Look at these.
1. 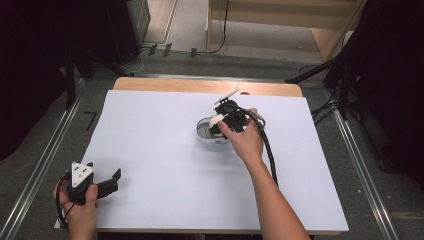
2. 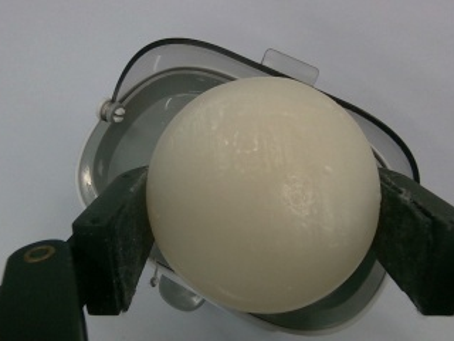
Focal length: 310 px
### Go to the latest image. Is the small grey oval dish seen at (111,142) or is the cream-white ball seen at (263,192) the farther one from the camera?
Measured from the camera, the farther of the small grey oval dish seen at (111,142) and the cream-white ball seen at (263,192) is the small grey oval dish.

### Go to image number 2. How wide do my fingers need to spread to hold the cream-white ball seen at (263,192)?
A grasp on the cream-white ball seen at (263,192) requires a jaw opening of about 62 mm.

